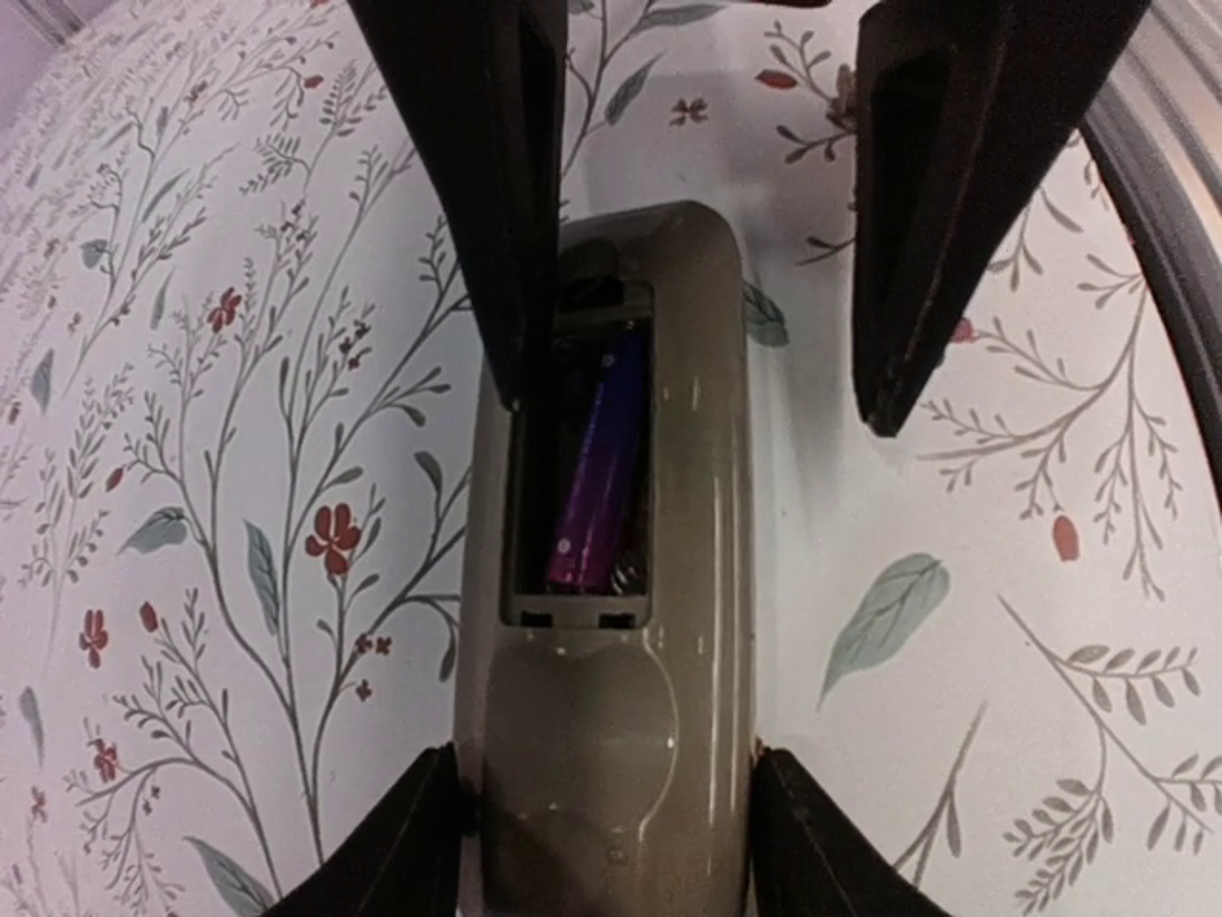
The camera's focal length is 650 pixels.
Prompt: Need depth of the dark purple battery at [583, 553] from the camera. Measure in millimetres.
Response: 96

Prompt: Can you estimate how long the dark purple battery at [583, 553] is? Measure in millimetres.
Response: 43

